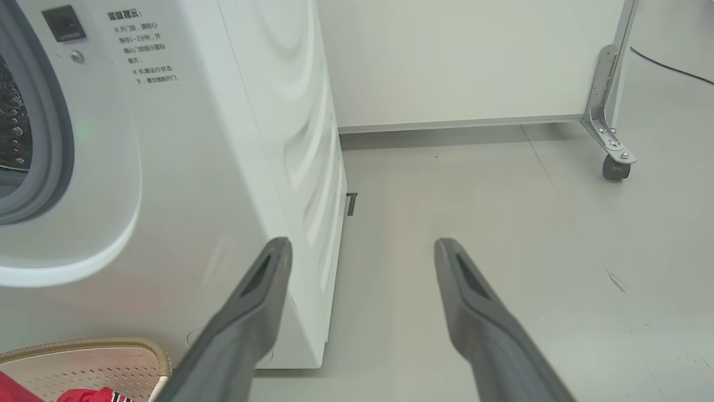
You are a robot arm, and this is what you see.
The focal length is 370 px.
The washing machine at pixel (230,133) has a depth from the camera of 0.257 meters.
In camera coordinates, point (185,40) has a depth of 0.222 meters.
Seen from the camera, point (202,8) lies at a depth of 0.233 meters.
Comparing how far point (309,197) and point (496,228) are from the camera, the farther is point (496,228).
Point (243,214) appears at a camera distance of 0.292 meters.
